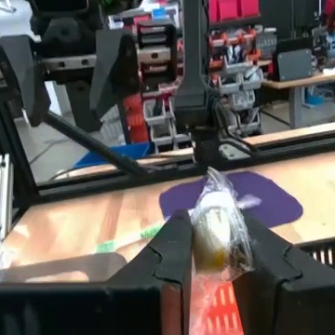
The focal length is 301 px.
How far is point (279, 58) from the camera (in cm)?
201.0
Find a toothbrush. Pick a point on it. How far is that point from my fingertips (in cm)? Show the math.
Where the fingertips would meet: at (206, 219), depth ≈ 10.9 cm
Toothbrush: at (213, 209), depth ≈ 8.8 cm
Ahead = object depth − fingertip depth = 8.8 − 10.9 = -2.1 cm
Right of the fingertips ≈ 0.0 cm
Down from the fingertips ≈ -0.6 cm
Total distance = √(ahead² + right² + down²) = √((-2.1)² + 0.0² + (-0.6)²) = 2.2 cm
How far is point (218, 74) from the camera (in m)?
2.089
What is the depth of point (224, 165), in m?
0.581
